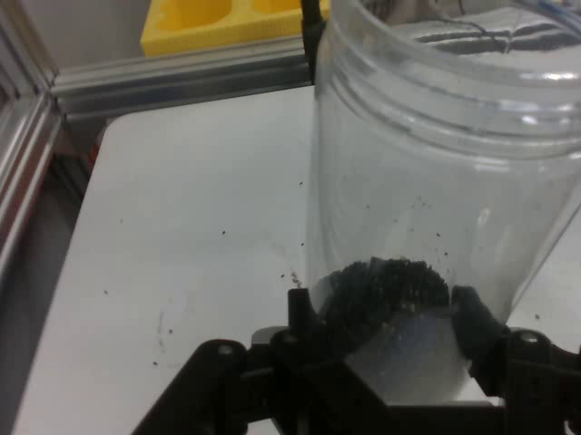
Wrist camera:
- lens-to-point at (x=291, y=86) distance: 78.3 cm
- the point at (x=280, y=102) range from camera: 62.2 cm
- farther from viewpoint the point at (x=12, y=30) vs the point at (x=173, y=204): the point at (x=12, y=30)
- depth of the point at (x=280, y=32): 79.2 cm
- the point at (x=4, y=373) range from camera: 73.7 cm
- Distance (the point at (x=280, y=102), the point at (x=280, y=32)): 21.8 cm
